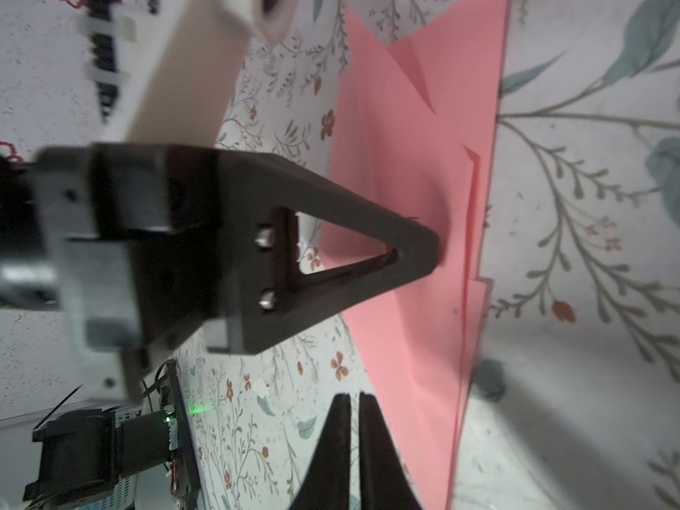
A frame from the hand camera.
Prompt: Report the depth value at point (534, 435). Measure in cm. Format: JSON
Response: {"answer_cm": 8.7}

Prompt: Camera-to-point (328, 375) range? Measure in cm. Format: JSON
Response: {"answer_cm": 16.8}

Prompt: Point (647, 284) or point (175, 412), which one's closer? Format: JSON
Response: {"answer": "point (647, 284)"}

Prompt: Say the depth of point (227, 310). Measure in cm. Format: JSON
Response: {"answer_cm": 9.6}

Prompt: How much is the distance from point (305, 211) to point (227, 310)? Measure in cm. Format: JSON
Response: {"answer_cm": 4.0}

